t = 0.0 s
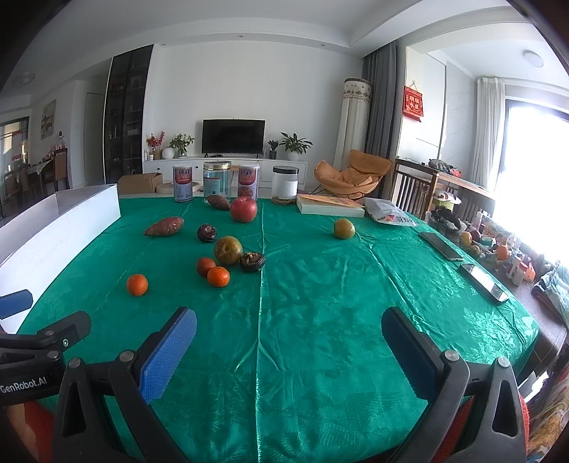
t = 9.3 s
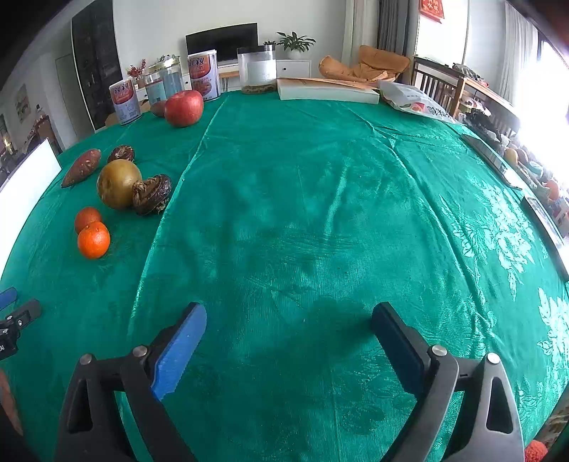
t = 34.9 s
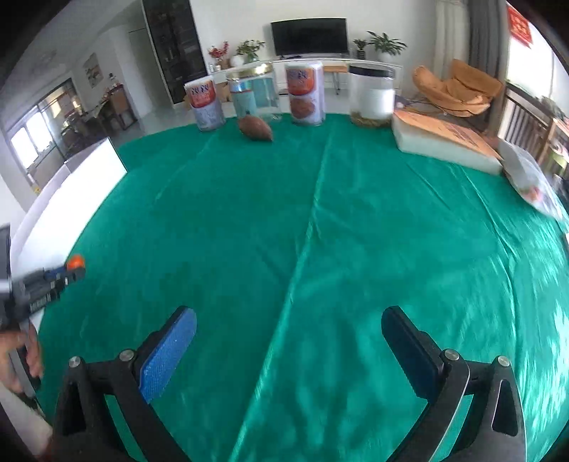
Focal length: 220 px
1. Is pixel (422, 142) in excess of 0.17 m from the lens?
Yes
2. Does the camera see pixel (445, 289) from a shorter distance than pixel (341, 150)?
Yes
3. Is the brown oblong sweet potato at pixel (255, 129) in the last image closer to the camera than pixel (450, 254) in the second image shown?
No
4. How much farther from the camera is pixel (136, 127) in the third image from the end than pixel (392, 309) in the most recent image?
2.6 m
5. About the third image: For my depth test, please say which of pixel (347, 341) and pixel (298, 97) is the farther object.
Pixel (298, 97)
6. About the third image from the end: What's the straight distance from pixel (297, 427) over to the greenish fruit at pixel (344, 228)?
~0.5 m
